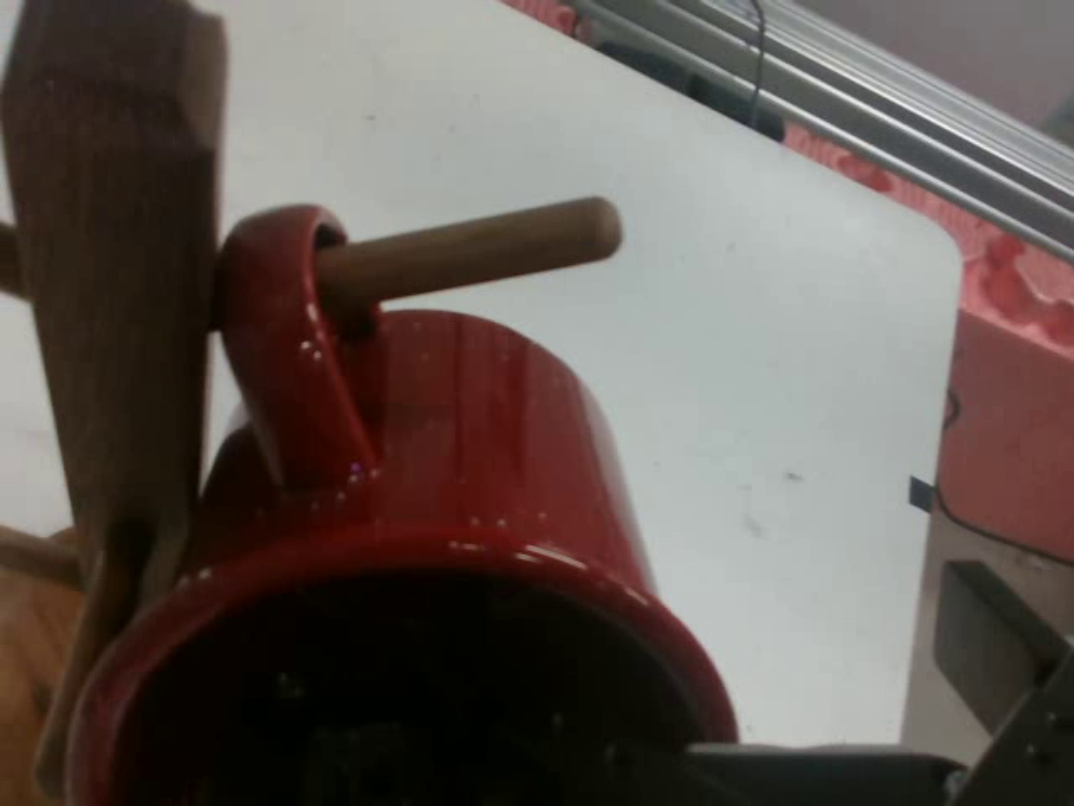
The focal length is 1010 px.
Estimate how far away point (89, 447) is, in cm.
16.8
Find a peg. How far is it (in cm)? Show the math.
Position in the image: (479, 249)
Opposite edges: (319, 286), (619, 220)
Size in pixels = sqrt((619 - 319)^2 + (286 - 220)^2) = 307 px
Physical size: about 4.4 cm
Depth = focal length * physical size / size in pixels = 1010 * 4.4 / 307 = 14.5 cm
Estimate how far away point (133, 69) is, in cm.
10.8
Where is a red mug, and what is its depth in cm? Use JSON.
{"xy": [452, 502], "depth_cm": 14.1}
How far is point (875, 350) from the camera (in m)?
0.58
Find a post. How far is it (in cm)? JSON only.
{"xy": [109, 252], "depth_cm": 12.6}
